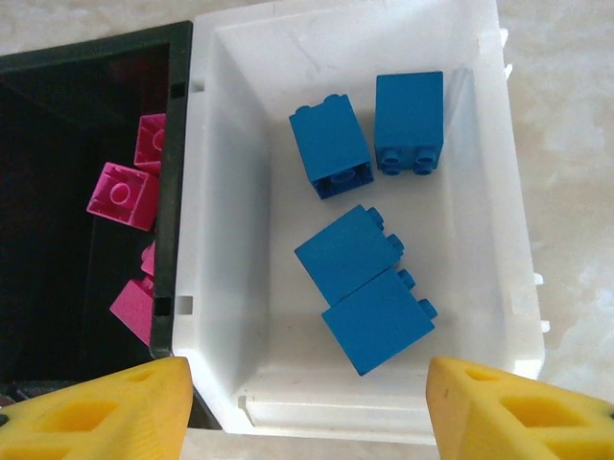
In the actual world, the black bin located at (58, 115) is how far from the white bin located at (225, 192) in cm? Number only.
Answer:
13.6
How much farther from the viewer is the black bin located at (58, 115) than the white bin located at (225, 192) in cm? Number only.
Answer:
5.8
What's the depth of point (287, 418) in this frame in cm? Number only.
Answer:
15.8
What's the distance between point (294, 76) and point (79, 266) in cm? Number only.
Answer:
17.3
